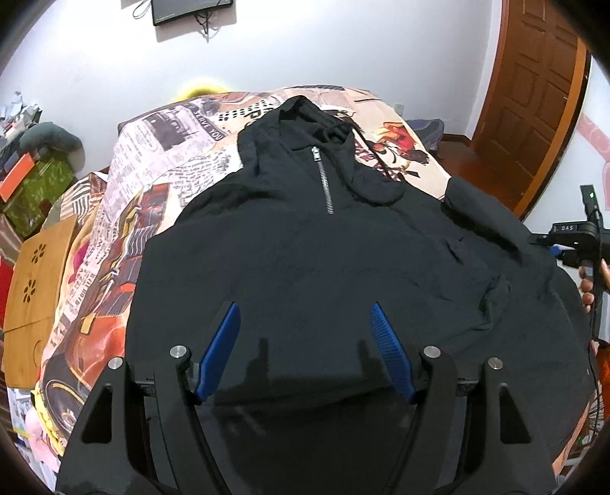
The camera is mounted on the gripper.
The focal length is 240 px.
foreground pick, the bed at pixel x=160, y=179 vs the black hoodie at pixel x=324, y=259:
The black hoodie
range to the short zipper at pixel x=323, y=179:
30.1cm
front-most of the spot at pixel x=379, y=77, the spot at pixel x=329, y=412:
The spot at pixel x=329, y=412
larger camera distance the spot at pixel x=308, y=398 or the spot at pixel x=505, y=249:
The spot at pixel x=505, y=249
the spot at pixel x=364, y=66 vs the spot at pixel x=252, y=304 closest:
The spot at pixel x=252, y=304
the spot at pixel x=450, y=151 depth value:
156.2cm
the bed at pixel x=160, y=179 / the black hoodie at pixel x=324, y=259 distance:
33.3cm
